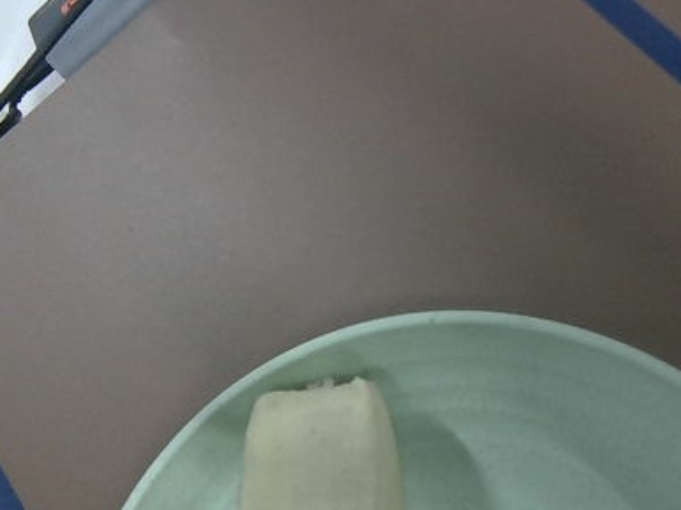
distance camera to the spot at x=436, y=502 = 21.5 cm
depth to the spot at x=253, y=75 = 27.1 cm
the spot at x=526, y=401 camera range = 21.0 cm
